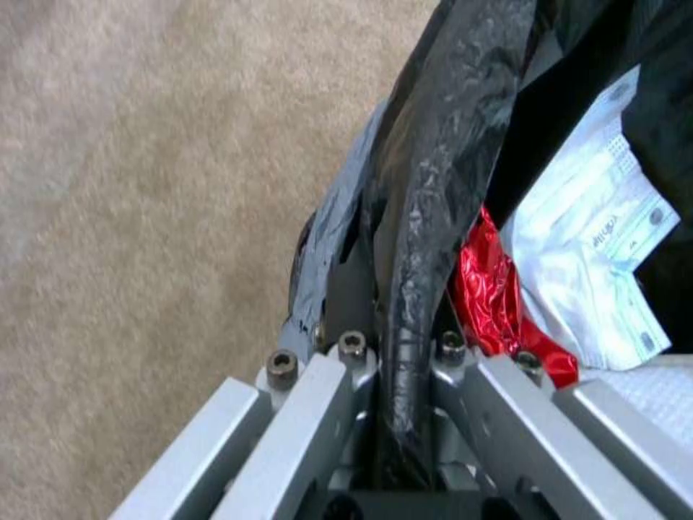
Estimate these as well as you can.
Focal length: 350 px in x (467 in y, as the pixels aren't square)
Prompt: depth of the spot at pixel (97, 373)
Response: 31.1 centimeters.

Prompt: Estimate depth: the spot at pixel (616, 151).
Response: 18.5 centimeters.

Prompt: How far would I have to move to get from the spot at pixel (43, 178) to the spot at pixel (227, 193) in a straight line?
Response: 17.6 centimeters.

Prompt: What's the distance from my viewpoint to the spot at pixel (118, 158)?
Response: 38.1 centimeters.

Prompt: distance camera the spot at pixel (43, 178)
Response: 35.0 centimeters.

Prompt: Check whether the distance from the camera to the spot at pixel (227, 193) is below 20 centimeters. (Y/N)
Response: N.

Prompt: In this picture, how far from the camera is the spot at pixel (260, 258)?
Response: 39.3 centimeters.

